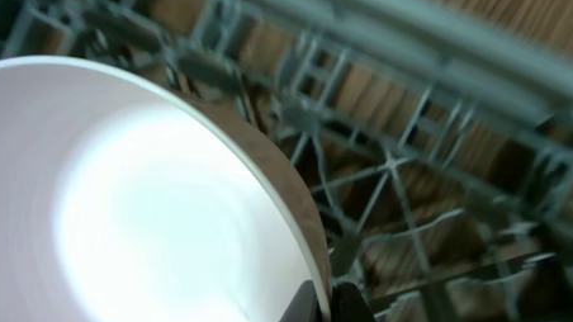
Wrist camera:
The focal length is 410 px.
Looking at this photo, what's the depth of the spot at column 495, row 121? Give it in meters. Approximately 0.230 m.
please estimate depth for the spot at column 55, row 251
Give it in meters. 0.143 m, roughly.
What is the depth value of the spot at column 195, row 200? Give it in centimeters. It's 13.8 cm away.
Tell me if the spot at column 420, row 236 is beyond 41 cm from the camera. no
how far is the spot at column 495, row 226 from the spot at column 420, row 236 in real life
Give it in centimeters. The distance is about 4.3 cm.
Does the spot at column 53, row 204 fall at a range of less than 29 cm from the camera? yes
